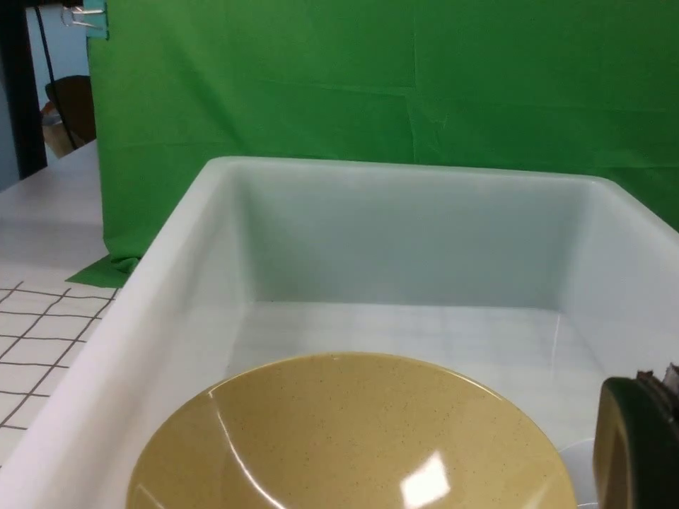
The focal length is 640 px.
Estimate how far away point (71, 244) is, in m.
0.777
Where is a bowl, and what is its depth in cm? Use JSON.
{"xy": [347, 438], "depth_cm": 40.6}
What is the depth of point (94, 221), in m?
0.851
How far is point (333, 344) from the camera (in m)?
0.608
